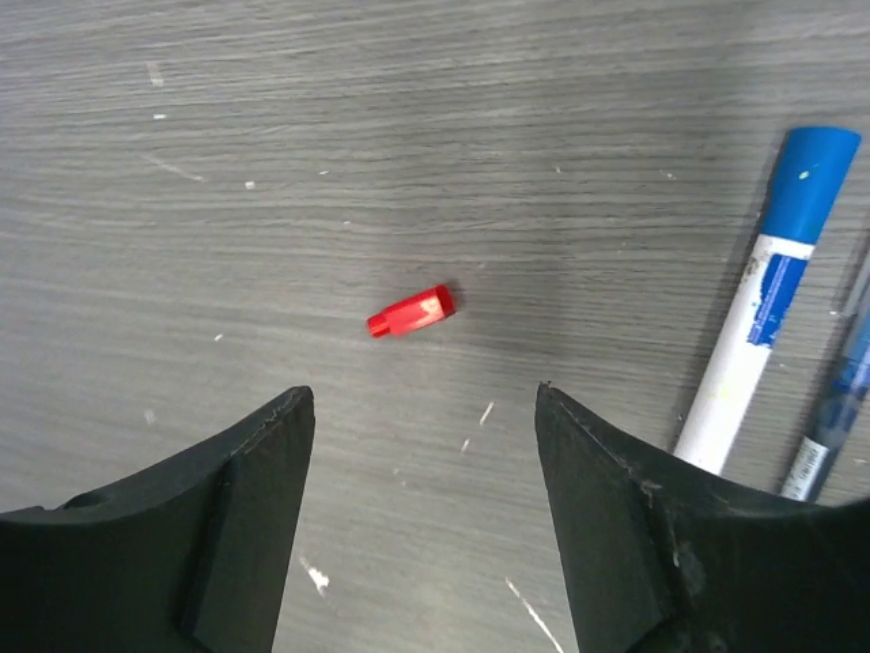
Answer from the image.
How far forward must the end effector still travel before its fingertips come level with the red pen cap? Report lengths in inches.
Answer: About 2.0 inches
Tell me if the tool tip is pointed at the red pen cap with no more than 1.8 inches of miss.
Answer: Yes
